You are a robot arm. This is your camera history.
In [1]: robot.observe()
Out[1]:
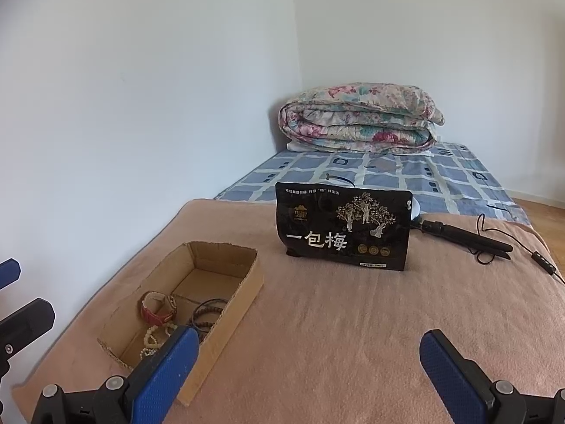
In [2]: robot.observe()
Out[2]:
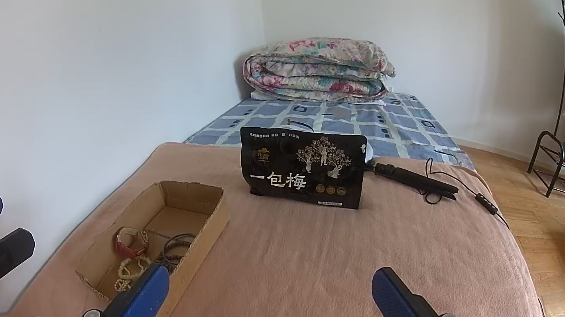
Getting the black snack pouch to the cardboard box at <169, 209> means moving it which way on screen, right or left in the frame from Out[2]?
Left
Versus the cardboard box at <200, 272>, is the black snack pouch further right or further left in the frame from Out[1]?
Right
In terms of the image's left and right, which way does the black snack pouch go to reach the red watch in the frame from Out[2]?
Left
